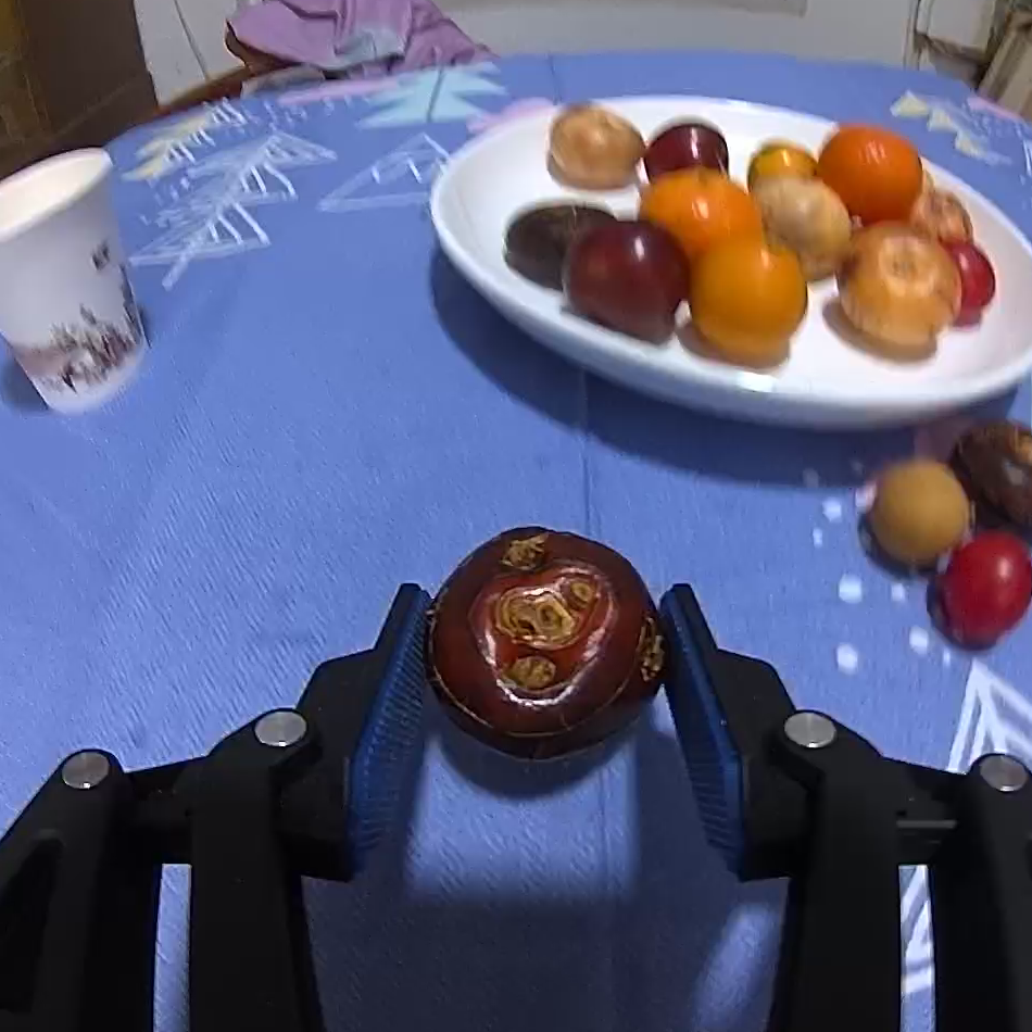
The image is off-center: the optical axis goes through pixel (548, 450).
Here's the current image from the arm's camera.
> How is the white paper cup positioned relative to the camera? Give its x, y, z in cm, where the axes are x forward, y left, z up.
(16.6, 16.6, 6.4)
